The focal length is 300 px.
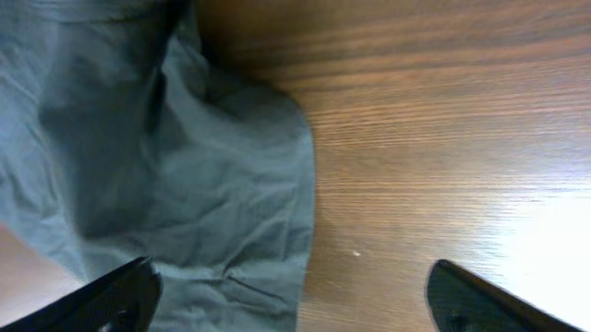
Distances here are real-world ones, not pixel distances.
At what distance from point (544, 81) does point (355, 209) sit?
0.411 ft

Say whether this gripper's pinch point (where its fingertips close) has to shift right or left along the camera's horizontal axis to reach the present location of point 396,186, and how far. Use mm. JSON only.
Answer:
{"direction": "right", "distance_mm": 66}

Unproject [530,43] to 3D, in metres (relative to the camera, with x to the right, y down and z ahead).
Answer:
(0.123, -0.063, 0.154)

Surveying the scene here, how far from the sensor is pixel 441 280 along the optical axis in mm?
87

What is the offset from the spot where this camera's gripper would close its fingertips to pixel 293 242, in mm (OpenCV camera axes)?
(0, 19, 115)

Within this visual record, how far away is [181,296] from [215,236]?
49 mm

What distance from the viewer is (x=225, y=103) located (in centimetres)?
19.1

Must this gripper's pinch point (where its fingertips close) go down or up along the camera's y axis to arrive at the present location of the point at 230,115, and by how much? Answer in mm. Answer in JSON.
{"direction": "up", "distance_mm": 66}

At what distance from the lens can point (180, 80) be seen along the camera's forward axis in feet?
0.592

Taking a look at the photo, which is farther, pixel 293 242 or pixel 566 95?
pixel 293 242

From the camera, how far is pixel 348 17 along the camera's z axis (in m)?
0.178

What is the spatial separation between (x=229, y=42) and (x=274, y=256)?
0.495 ft

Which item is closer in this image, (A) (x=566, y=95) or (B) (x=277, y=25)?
(A) (x=566, y=95)

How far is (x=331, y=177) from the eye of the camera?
8.01 inches

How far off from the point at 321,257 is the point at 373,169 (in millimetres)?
76

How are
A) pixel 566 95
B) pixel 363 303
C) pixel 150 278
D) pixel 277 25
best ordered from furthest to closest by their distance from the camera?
pixel 363 303
pixel 277 25
pixel 566 95
pixel 150 278

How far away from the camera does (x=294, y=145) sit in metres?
0.198

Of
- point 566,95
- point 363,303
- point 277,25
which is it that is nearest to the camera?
point 566,95

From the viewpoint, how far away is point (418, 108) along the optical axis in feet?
0.581

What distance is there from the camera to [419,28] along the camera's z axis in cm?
16.8

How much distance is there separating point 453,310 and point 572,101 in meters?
0.143

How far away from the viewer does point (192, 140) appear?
0.193m

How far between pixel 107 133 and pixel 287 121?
11.0 centimetres

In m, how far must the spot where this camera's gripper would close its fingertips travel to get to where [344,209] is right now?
0.116

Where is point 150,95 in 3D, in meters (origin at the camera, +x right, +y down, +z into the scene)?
(-0.089, -0.044, 0.187)

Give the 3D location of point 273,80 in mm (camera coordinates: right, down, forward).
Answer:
(-13, -57, 201)
